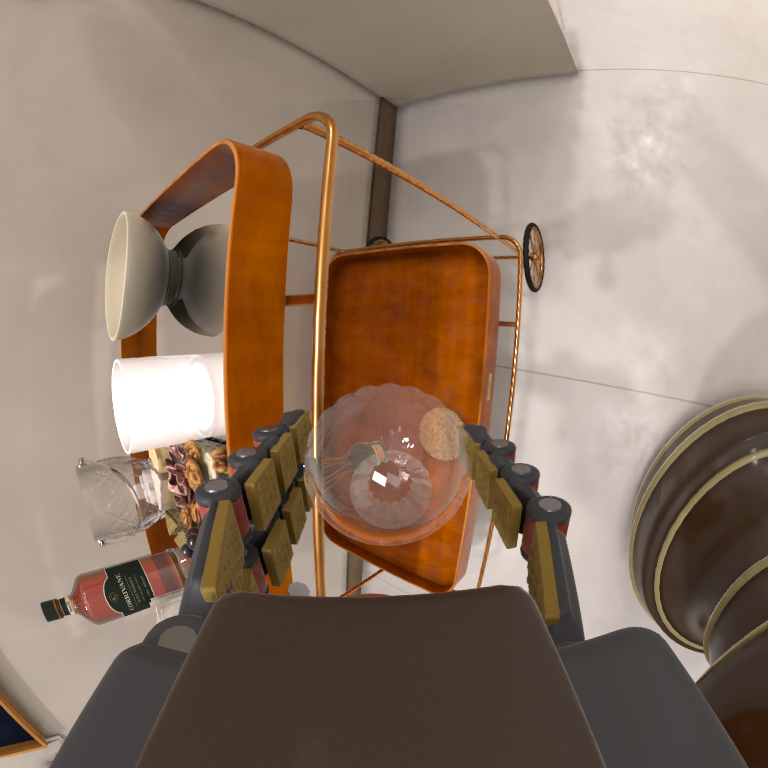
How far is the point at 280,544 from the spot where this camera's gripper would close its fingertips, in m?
0.064

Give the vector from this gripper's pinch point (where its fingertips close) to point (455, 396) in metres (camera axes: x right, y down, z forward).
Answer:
(0.125, -0.014, 0.466)

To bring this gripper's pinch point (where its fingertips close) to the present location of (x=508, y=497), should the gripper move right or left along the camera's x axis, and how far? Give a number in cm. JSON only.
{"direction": "right", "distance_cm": 3.9}

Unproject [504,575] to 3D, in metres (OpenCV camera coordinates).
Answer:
(0.333, 0.528, 0.866)

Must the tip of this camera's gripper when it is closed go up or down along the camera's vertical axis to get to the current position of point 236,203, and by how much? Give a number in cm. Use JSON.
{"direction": "up", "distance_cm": 15.4}

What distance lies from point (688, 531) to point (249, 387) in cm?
66.8

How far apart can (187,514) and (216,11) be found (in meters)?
0.964

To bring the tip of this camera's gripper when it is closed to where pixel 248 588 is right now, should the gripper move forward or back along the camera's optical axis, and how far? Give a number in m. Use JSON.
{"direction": "back", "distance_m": 0.075}

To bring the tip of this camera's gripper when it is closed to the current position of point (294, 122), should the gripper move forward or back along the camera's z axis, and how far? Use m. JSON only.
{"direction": "forward", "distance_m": 0.067}

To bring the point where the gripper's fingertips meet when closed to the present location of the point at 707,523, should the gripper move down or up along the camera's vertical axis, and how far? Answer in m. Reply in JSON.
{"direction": "down", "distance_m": 0.187}

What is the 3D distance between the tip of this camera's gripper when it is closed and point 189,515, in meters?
0.262

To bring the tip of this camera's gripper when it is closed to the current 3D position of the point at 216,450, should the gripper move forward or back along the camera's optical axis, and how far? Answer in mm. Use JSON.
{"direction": "forward", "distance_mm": 90}

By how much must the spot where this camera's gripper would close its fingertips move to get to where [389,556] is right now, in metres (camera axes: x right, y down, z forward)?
(0.011, 0.359, 0.602)

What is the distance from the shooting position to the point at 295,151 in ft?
2.323

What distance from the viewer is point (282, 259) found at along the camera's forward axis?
241mm

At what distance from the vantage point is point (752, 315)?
453mm

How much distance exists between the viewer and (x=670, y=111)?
0.469m

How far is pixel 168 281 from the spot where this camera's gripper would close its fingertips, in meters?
0.338

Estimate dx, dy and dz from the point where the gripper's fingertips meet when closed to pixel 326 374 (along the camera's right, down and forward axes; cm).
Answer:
(-13.1, -5.8, 64.4)

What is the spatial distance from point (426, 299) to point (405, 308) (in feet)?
0.161
